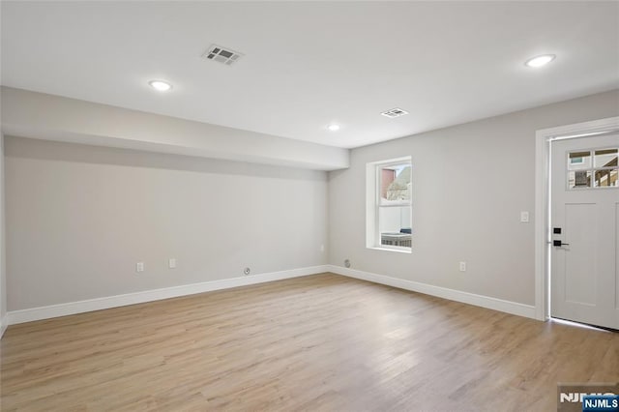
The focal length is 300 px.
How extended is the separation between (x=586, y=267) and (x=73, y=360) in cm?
534

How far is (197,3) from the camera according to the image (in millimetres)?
1887

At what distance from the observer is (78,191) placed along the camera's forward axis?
3.98 meters

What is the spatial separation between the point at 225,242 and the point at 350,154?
3.00m

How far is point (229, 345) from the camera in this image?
2975 millimetres

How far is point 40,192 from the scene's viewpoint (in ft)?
12.3

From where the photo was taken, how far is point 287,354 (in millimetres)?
2785

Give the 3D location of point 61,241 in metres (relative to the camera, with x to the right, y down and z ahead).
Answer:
(-3.17, 0.45, 3.87)

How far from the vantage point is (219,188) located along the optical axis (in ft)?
17.0

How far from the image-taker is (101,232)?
412 centimetres

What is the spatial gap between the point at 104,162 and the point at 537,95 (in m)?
5.42

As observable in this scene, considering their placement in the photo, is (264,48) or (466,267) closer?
(264,48)

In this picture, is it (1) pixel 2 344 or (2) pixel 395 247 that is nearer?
(1) pixel 2 344

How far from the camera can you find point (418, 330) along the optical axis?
3330 millimetres

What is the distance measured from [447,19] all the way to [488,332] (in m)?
3.06

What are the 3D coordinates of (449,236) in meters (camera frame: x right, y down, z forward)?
(2.11, 0.46, 4.56)

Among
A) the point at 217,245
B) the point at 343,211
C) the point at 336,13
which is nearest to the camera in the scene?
the point at 336,13

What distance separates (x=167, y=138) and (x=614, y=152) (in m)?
5.30

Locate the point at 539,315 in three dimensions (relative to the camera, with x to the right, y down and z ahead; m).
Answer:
(2.73, 1.31, 3.60)

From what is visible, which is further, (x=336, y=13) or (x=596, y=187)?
(x=596, y=187)

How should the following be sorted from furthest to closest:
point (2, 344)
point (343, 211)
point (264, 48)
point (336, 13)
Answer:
point (343, 211)
point (2, 344)
point (264, 48)
point (336, 13)

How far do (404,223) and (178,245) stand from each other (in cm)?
406

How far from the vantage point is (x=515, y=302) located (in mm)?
3807
